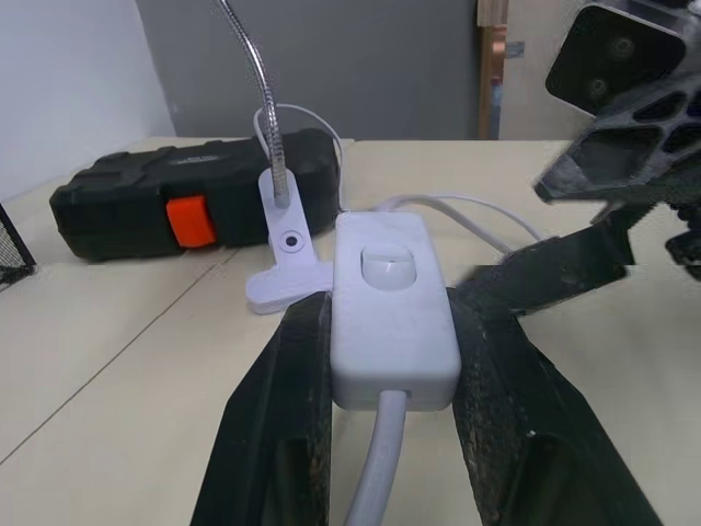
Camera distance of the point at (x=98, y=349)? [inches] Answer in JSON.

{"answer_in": 11.0}

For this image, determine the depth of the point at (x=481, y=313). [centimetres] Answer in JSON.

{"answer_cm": 8.1}

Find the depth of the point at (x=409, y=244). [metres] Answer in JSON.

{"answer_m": 0.102}

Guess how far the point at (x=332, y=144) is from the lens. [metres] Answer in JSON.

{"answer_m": 0.403}

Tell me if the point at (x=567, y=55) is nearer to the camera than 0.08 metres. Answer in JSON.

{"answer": false}

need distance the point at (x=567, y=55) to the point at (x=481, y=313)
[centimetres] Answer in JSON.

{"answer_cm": 12.5}

